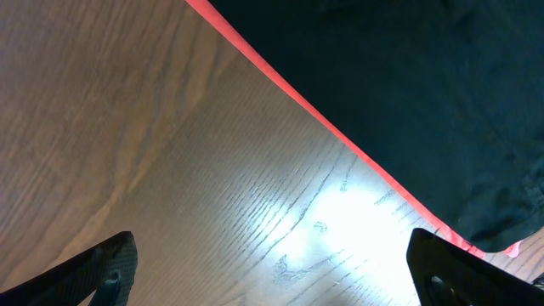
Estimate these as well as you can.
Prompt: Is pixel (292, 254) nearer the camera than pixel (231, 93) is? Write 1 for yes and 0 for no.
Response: 0

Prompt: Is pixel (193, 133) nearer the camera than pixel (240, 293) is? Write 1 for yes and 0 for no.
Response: 1

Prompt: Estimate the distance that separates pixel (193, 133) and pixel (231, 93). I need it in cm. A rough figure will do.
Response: 6cm

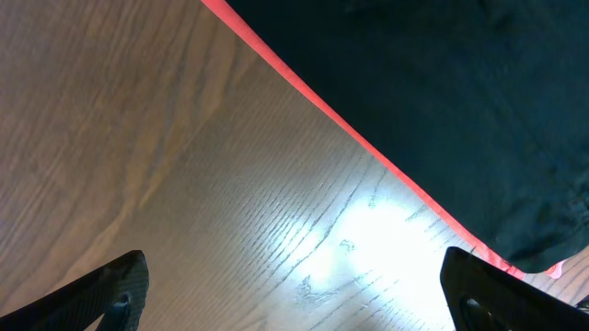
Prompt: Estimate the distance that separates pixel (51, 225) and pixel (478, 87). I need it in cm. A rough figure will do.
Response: 43cm

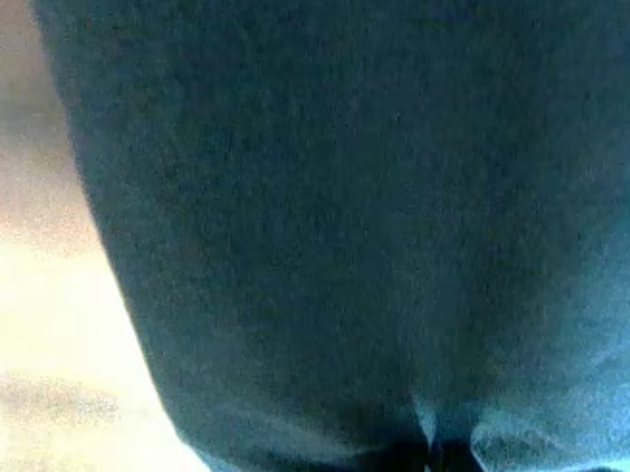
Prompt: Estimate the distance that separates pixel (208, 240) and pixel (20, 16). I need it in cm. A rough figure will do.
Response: 3cm

